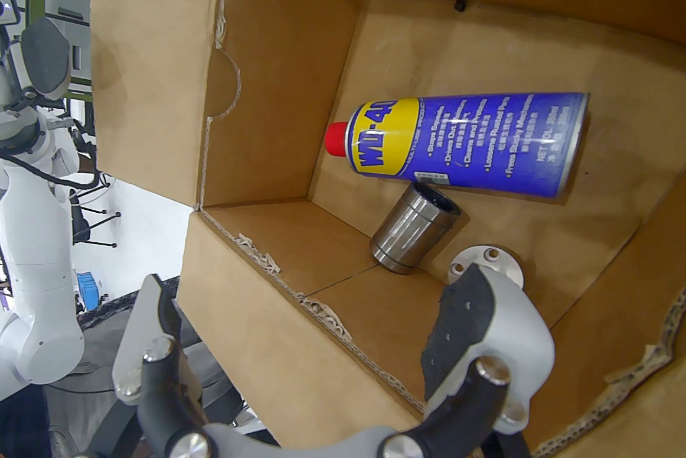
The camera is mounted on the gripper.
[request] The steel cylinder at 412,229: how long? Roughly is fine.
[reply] Roughly 8 cm
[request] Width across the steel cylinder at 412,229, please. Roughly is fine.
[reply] Roughly 5 cm
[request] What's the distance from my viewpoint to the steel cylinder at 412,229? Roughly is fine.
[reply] Roughly 24 cm
